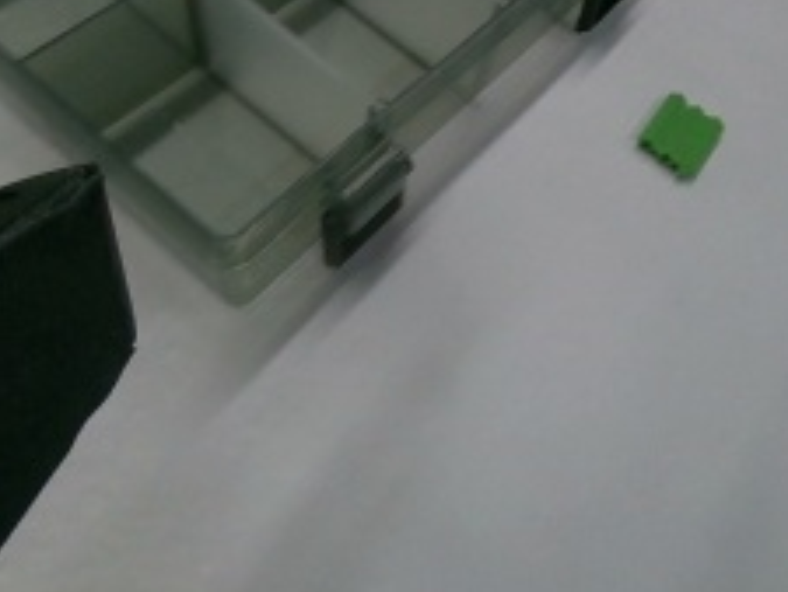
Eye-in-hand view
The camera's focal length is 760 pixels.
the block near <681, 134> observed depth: 9 inches
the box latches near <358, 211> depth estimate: 7 inches
